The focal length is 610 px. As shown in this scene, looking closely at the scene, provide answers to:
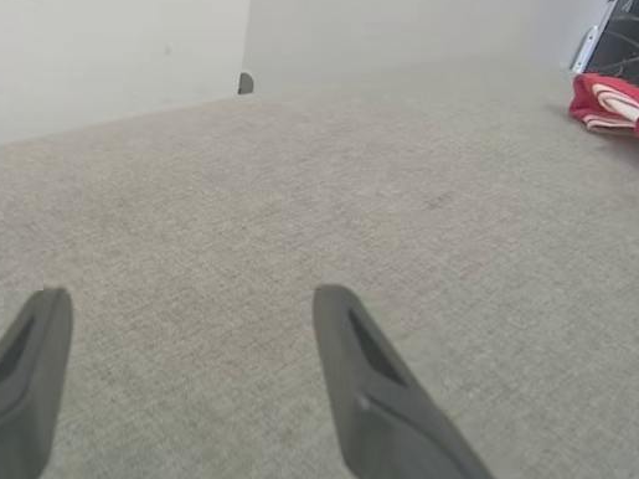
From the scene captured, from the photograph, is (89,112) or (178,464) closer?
(178,464)

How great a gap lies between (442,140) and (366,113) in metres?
0.05

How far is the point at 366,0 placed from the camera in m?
0.88

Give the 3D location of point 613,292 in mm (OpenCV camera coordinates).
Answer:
(111, 20, 260)

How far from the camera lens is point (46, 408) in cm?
8.0

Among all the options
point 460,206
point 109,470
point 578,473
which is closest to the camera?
point 109,470

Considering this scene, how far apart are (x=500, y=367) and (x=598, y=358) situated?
39 mm

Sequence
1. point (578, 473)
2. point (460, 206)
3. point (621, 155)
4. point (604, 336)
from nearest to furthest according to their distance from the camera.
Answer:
point (578, 473) → point (604, 336) → point (460, 206) → point (621, 155)

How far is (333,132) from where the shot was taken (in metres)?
0.35

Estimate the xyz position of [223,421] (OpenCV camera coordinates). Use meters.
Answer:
(-0.026, 0.049, 0.166)

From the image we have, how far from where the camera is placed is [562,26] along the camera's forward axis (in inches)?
51.70

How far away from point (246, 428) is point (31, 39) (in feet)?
1.52

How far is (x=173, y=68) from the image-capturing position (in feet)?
2.06

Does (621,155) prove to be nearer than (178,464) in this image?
No

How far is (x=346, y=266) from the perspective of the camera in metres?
0.24

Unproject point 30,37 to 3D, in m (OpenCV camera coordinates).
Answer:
(-0.252, -0.178, 0.493)

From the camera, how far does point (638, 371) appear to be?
0.736 feet

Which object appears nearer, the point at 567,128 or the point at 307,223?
the point at 307,223

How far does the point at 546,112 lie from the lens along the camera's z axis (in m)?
0.44

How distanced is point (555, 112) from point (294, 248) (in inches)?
10.84

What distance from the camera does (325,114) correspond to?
373 mm

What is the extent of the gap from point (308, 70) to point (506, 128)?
1.717ft

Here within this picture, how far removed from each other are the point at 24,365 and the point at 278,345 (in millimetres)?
119
